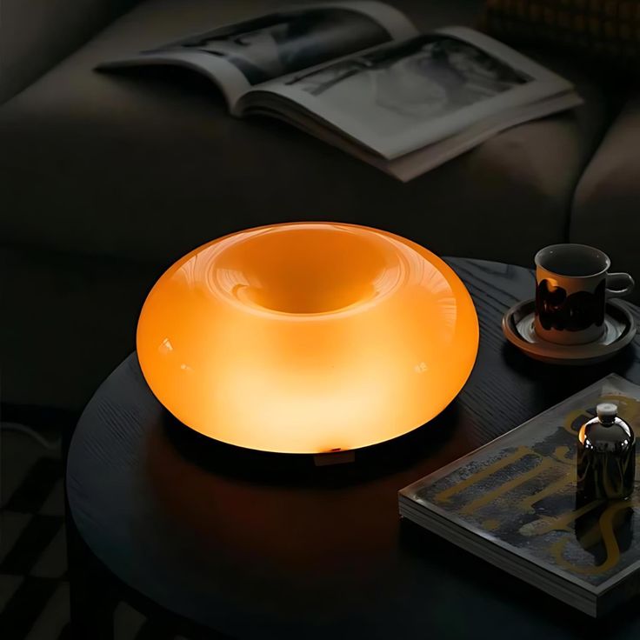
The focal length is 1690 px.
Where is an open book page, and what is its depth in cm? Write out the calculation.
Pixel: (429, 151)
Edge pixels: (251, 112), (580, 102)
Apparent span = √((580 − 251)² + (112 − 102)²) = 329 px
Real span ≈ 38.6 cm
Depth = focal length × real span / apparent span = 1690 × 38.6 / 329 = 198.3 cm
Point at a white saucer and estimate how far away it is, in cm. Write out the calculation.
Pixel: (569, 352)
Edge pixels: (504, 335), (633, 336)
Apparent span = √((633 − 504)² + (336 − 335)²) = 129 px
Real span ≈ 11.6 cm
Depth = focal length × real span / apparent span = 1690 × 11.6 / 129 = 152.0 cm
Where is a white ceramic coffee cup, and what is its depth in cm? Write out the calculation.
Pixel: (574, 292)
Edge pixels: (561, 343), (587, 245)
Apparent span = √((587 − 561)² + (343 − 245)²) = 101 px
Real span ≈ 9.1 cm
Depth = focal length × real span / apparent span = 1690 × 9.1 / 101 = 152.3 cm
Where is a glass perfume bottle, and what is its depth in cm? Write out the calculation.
Pixel: (605, 456)
Edge pixels: (603, 498), (608, 403)
Apparent span = √((608 − 603)² + (498 − 403)²) = 95 px
Real span ≈ 7.4 cm
Depth = focal length × real span / apparent span = 1690 × 7.4 / 95 = 131.6 cm
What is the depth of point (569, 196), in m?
1.926
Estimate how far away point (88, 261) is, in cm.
213.3
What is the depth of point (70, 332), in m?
2.167
